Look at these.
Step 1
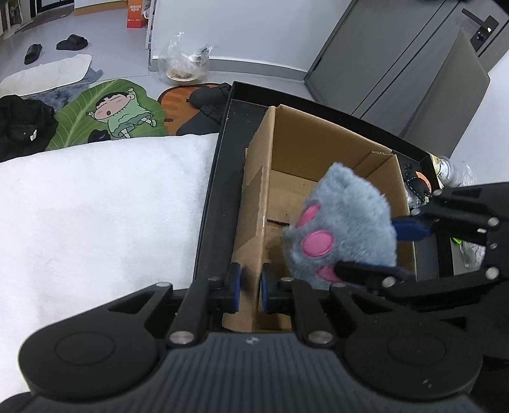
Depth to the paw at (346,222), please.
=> That's 14.6cm.
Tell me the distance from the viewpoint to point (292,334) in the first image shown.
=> Roughly 6.0cm from the viewpoint.
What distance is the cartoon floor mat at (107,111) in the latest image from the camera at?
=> Roughly 78.2cm from the viewpoint.
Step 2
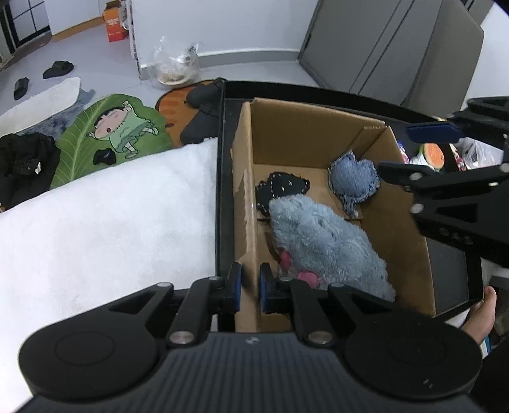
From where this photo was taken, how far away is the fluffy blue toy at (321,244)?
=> Around 16.5cm.
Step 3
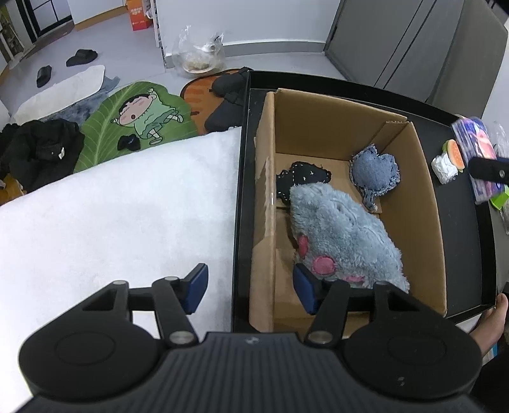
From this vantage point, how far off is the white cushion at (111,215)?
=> 23.7cm, roughly.
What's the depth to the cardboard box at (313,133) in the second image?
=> Maybe 22.6cm.
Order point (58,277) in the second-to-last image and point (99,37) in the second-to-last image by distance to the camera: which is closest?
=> That's point (58,277) in the second-to-last image.
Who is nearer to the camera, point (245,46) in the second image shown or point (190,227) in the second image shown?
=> Closer: point (190,227) in the second image shown
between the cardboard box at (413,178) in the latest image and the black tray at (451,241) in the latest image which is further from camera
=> The black tray is deeper.
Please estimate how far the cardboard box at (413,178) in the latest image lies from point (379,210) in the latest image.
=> ~6.8cm
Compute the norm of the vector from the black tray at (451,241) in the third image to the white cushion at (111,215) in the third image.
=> 46.2cm or so.
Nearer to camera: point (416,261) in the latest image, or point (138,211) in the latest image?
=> Point (416,261) in the latest image is in front.
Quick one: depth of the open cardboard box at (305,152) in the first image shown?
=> 24.4cm, roughly.
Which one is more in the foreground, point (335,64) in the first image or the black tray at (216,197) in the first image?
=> The black tray at (216,197) in the first image is closer to the camera.
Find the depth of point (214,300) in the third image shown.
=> Around 21.4cm.
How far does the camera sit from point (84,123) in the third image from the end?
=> The depth is 72.0cm.
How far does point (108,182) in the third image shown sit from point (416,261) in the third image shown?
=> Around 35.1cm.
